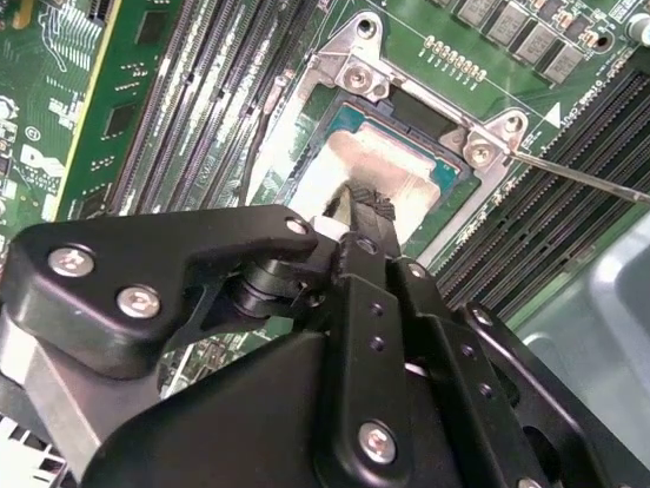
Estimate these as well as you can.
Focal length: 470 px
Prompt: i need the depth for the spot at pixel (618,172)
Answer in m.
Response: Close to 0.155 m.

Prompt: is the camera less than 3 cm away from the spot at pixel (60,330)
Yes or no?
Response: no

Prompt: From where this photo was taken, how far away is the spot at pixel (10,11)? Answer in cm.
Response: It's roughly 12.7 cm from the lens.

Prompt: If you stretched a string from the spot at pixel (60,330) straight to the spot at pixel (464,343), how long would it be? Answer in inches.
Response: I'd say 2.9 in.

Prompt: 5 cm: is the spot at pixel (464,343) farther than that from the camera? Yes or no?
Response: yes

